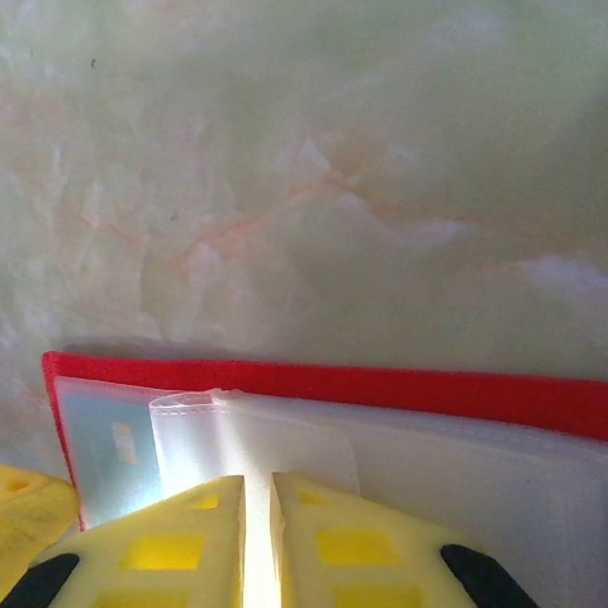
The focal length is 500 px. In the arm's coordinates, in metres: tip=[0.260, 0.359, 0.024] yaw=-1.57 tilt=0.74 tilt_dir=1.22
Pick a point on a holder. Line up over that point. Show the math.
Holder: at (374, 385)
Going straight down, the gripper lands at: (294, 473)
Error right in the picture ≈ 0.017 m
Error up in the picture ≈ 0.023 m
Picture right, in the arm's axes = (cos(yaw), sin(yaw)) = (cos(-1.57), sin(-1.57)) = (0.001, -1.000)
Picture up, in the arm's axes = (-sin(yaw), cos(yaw)) = (1.000, 0.001)
Move = error right * picture right + error up * picture up = 0.017 * (0.001, -1.000) + 0.023 * (1.000, 0.001) = (0.023, -0.017) m
Target = tip + move = (0.260, 0.359) + (0.023, -0.017) = (0.283, 0.342) m
Distance to move = sqrt(0.023^2 + (-0.017)^2) = 0.029 m
Lined up to begin with (within 0.02 m)? 0.029 >= 0.02, so no
